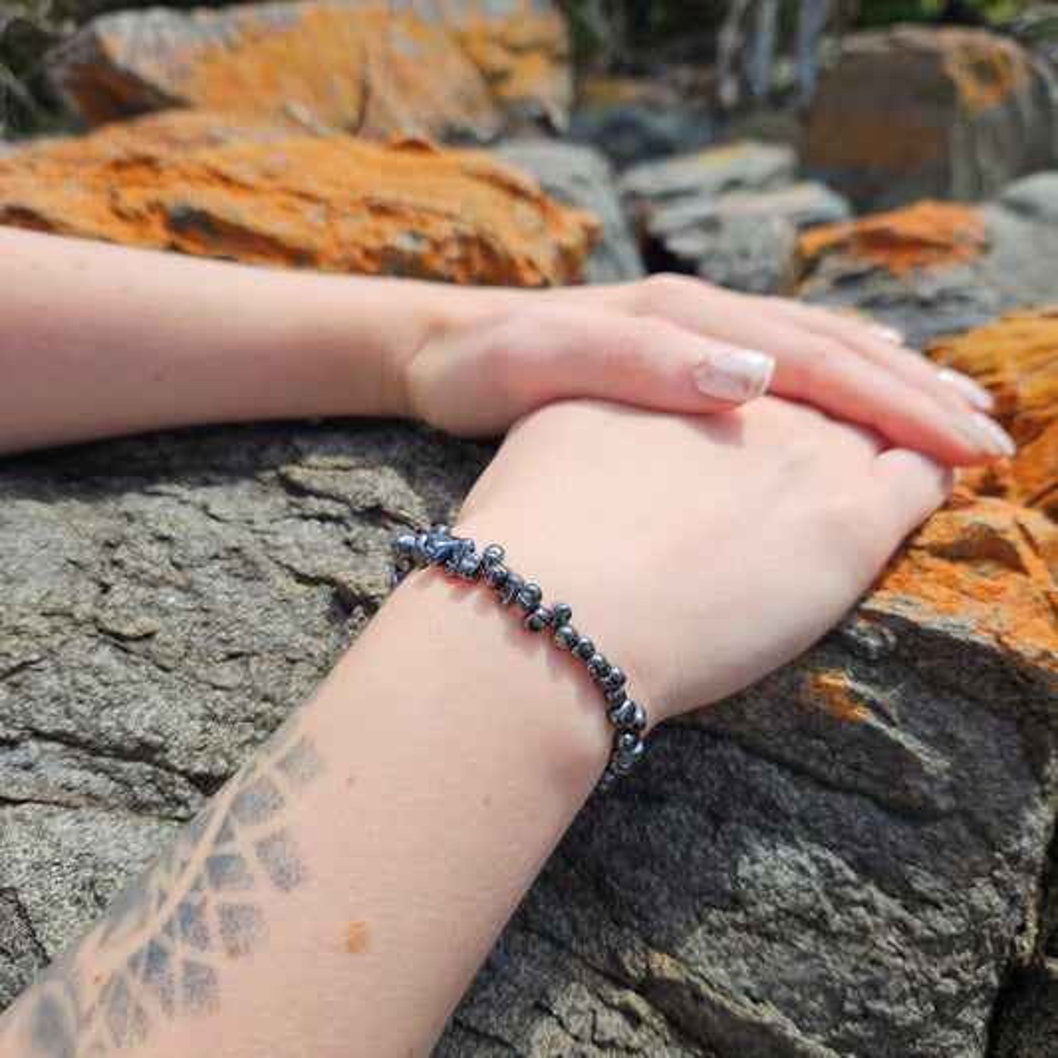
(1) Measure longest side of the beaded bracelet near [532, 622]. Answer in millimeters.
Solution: 63
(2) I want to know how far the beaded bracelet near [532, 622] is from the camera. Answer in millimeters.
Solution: 228
